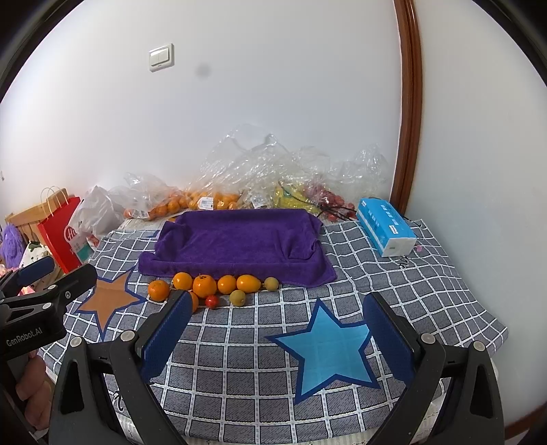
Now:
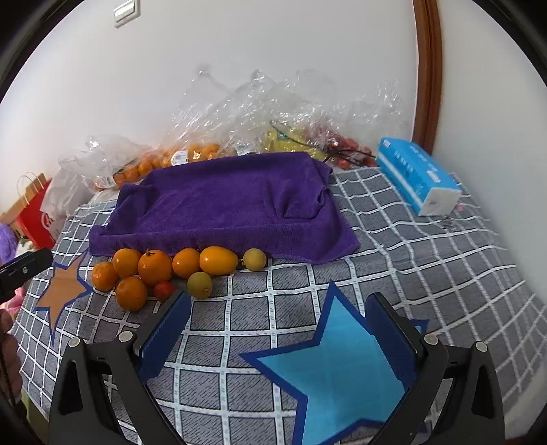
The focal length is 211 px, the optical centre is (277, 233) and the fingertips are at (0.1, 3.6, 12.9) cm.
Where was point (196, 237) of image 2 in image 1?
[233, 268]
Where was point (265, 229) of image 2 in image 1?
[278, 265]
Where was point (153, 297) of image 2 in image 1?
[203, 305]
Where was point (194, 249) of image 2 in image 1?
[232, 276]
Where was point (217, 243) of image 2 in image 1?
[247, 273]
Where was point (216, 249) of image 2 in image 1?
[248, 276]
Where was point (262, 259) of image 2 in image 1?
[276, 284]
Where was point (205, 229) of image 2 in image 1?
[237, 263]
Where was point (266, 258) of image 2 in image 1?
[278, 283]
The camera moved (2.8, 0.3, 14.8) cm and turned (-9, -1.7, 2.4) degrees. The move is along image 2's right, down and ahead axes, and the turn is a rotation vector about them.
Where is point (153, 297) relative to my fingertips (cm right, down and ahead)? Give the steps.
Match in image 1: (203, 305)
Lens distortion: too large to triangulate
Depth ~ 20.5 cm
Right of the camera ~ -14.3 cm
Down from the camera ~ 7.4 cm
Offset = (right, down, depth) - fingertips = (-14.3, 7.4, 20.5) - (0.1, 3.6, 12.9) = (-14.4, 3.8, 7.6) cm
Between the fingers? no
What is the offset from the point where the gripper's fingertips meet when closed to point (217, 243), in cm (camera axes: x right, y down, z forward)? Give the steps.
Match in image 1: (247, 273)
Lens distortion: small
Without the rotation = (247, 273) rotated by (9, 1.7, -2.4) degrees = (255, 240)
Parallax in x = 255 - 217 = 38 px
Pixels from centre = 255 - 277 = -22 px
Depth = (focal length * move right - pixels from centre * move ahead) / parallax = (211 * 2.8 - (-22) * 14.8) / 38 = (590.8 - (-325.6)) / 38 = 916.4 / 38 = 24.1 cm
Right of the camera ~ -7.0 cm
Down from the camera ~ 1.2 cm
Offset = (right, down, depth) - fingertips = (-7.0, 1.2, 24.1) - (0.1, 3.6, 12.9) = (-7.1, -2.4, 11.2) cm
Between the fingers? no
